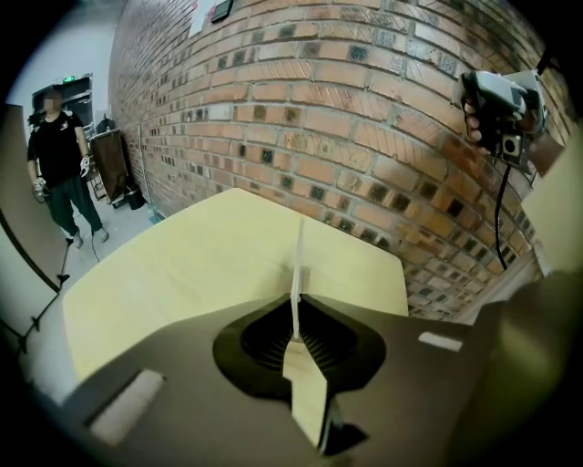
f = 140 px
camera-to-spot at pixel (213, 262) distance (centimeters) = 23.6
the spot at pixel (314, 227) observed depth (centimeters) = 38.4
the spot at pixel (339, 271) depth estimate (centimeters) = 28.2
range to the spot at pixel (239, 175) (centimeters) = 45.6
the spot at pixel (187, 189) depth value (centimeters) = 65.4
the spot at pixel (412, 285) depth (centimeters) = 38.8
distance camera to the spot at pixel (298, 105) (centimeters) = 26.7
